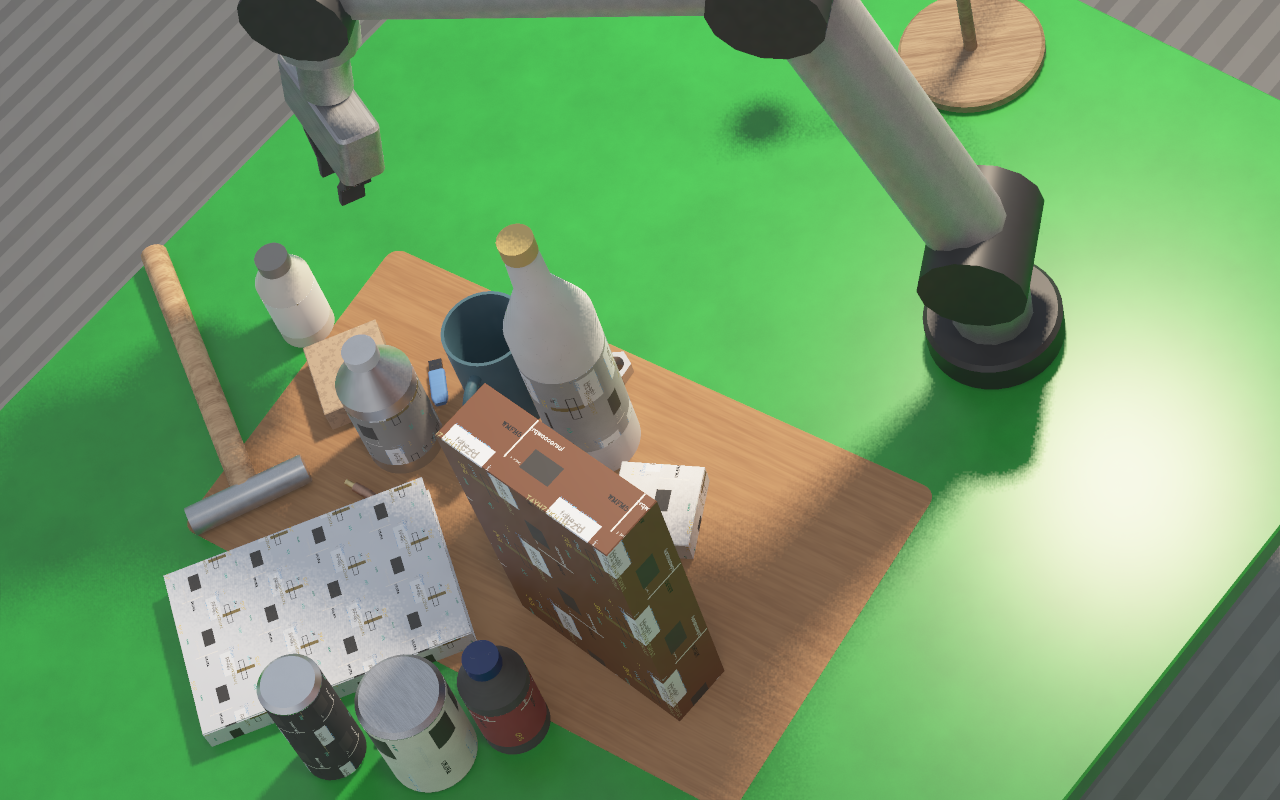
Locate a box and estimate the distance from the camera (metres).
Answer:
[583,550], 2.047 metres

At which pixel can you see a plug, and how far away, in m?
(359, 489), 2.416 m

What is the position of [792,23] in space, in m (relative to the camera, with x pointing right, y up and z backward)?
(0.109, 0.268, -1.990)

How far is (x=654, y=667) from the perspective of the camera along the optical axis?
2167 mm

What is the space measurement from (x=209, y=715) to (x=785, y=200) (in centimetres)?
68.1

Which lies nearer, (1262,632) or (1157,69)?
(1157,69)

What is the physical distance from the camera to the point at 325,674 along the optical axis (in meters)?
2.310

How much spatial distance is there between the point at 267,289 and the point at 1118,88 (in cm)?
77.5

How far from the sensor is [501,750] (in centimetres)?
226.0

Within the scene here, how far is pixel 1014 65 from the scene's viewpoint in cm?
250.7

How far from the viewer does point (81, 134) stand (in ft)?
12.107

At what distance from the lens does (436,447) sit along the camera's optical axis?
95.43 inches

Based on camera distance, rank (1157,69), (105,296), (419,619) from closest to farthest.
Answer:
(419,619)
(1157,69)
(105,296)

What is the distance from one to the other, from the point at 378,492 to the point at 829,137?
0.519 m

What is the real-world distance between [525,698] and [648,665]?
0.347 ft

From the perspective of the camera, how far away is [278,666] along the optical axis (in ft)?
7.196

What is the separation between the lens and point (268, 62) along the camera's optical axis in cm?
369.0

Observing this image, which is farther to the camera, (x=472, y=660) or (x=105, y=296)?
(x=105, y=296)

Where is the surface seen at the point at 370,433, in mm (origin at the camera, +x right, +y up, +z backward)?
(-229, -28, -2373)
